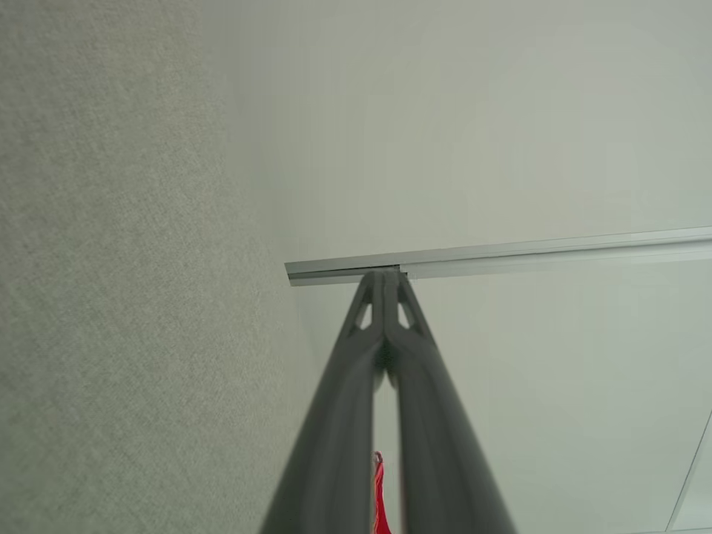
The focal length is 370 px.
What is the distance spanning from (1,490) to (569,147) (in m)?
0.767

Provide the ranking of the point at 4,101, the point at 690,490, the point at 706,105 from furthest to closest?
the point at 690,490 > the point at 706,105 > the point at 4,101

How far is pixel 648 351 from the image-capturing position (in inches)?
31.28

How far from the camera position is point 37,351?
160 mm

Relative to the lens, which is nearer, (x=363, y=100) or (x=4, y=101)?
(x=4, y=101)

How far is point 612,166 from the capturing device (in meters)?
0.622

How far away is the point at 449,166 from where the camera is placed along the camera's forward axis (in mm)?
663

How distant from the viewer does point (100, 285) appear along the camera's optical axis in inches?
7.57

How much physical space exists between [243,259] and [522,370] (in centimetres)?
78.0

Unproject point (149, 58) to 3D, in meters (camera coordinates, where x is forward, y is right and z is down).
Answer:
(0.243, -0.135, -0.137)

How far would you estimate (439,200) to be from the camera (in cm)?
69.6

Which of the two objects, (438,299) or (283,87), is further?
(438,299)

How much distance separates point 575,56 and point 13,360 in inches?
29.31

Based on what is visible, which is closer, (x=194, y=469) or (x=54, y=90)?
(x=54, y=90)

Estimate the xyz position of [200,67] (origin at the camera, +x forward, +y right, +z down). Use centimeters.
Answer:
(30.6, -12.9, -16.7)

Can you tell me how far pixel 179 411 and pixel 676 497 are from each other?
150.8cm

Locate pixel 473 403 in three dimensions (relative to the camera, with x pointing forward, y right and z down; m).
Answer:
(0.925, 0.303, 0.352)

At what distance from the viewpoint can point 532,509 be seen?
1042 mm

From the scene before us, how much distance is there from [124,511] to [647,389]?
1.090 meters

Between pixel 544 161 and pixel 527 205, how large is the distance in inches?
3.41

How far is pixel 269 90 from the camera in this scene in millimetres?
643

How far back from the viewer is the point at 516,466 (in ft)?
3.359

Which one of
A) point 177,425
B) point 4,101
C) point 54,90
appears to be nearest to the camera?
point 4,101
